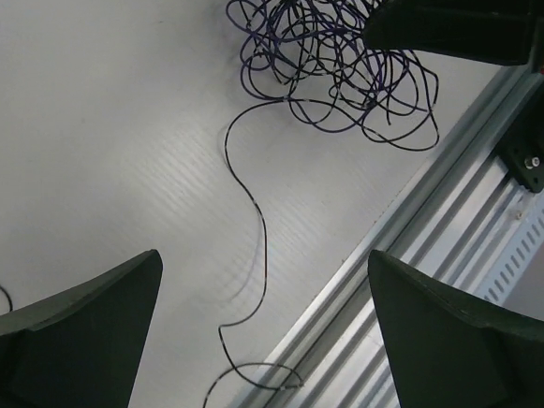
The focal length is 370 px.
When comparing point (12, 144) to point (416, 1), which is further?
point (12, 144)

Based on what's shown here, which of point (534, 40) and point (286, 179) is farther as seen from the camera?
point (286, 179)

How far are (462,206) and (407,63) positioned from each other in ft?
0.463

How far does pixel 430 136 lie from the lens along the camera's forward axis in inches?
13.18

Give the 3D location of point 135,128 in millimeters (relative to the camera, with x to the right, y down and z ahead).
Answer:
(-90, -50, 242)

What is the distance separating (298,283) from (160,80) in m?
0.177

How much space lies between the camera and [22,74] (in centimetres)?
22.0

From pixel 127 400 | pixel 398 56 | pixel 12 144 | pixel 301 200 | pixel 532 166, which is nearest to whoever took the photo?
pixel 127 400

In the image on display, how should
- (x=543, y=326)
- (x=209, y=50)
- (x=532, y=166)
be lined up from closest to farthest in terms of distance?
(x=543, y=326) → (x=209, y=50) → (x=532, y=166)

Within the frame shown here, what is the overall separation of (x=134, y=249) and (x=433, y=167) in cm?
26.5

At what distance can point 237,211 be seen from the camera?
0.875ft

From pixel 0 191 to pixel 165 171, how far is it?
0.096 m

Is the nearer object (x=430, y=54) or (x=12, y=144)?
(x=12, y=144)

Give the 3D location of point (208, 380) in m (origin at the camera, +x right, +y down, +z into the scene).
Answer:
(-0.046, 0.126, 0.256)

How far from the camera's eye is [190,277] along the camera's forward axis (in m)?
0.253

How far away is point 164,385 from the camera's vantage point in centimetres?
24.5

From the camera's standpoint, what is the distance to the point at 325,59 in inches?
11.64

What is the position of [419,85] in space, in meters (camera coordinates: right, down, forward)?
(0.131, -0.105, 0.330)

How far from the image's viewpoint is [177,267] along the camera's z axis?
0.250 metres

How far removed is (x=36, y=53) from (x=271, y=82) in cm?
15.3

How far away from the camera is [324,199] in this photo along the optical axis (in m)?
0.293

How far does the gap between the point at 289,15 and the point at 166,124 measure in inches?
5.04

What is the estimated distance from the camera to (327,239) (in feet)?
0.964
